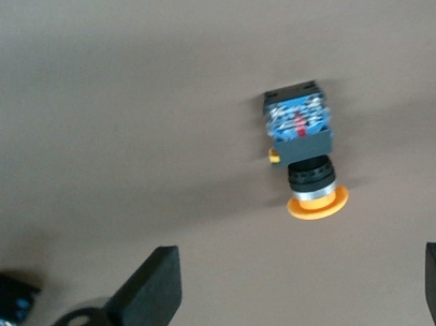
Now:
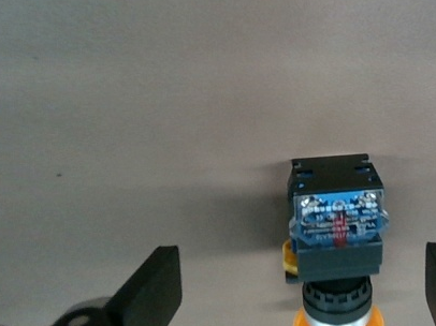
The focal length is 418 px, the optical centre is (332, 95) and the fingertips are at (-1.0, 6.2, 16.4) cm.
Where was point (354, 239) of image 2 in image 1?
[310, 129]
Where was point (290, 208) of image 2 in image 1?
[266, 119]
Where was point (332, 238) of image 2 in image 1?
[296, 131]
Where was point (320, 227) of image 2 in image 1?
[286, 124]
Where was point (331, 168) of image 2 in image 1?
[289, 90]
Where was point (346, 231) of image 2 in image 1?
[303, 124]
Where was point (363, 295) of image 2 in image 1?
[326, 170]
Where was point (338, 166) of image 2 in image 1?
[294, 88]
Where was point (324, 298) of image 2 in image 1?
[300, 175]
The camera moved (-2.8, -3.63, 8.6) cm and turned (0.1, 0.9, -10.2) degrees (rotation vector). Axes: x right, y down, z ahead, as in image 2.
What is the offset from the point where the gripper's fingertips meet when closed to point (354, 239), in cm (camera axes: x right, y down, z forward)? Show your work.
Same point in image 1: (310, 129)
Lens distortion: small
Corrected for the turn = (310, 129) rotated by (-0.1, -0.9, 10.2) degrees = (298, 125)
Parallax in y = 125 - 239 = -114 px
Pixels from centre = 125 - 95 = 30 px
Depth = (focal length * move down - pixels from centre * move ahead) / parallax = (418 * (-3.63) - 30 * 8.6) / (-114) = (-1517.34 - 258) / (-114) = -1775.34 / (-114) = 15.6 cm
Right of the camera = (x - centre x) * depth / focal length = (354 - 332) * 15.6 / 418 = 0.8 cm
Down from the camera = (y - centre y) * depth / focal length = (239 - 95) * 15.6 / 418 = 5.4 cm
Offset = (right, down, depth) - fingertips = (0.8, 5.4, 15.6) - (-1.0, 6.2, 16.4) = (1.8, -0.8, -0.8) cm
Between the fingers? yes
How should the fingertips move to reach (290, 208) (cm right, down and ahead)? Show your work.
Same point in image 1: (266, 119)
Lens distortion: small
Corrected for the turn = (266, 119) rotated by (-0.1, -0.9, 10.2) degrees = (256, 107)
Parallax in y = 107 - 208 = -101 px
Pixels from centre = 107 - 95 = 12 px
Depth = (focal length * move down - pixels from centre * move ahead) / parallax = (418 * (-3.63) - 12 * 8.6) / (-101) = (-1517.34 - 103.2) / (-101) = -1620.54 / (-101) = 16.0 cm
Right of the camera = (x - centre x) * depth / focal length = (290 - 332) * 16.0 / 418 = -1.6 cm
Down from the camera = (y - centre y) * depth / focal length = (208 - 95) * 16.0 / 418 = 4.3 cm
Offset = (right, down, depth) - fingertips = (-1.6, 4.3, 16.0) - (-1.0, 6.2, 16.4) = (-0.6, -1.9, -0.4) cm
Between the fingers? no
